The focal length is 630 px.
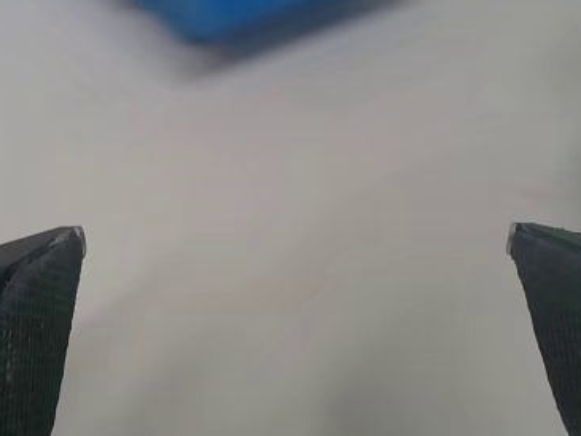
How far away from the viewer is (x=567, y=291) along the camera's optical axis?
8.9 centimetres

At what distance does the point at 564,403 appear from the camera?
0.090m

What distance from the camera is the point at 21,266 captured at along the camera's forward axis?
7.7 cm

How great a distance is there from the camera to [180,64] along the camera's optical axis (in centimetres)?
23.6

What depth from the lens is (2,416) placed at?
2.68 inches

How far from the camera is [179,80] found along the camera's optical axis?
0.230m

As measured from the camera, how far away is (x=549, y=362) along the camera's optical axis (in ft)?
0.310

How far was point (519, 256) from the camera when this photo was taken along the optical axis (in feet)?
0.342

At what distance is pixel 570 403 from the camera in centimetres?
8.8

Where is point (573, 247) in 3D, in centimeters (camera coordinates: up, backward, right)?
(-0.4, -8.8, 3.8)

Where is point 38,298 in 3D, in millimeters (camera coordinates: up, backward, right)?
(-11, -82, -33)
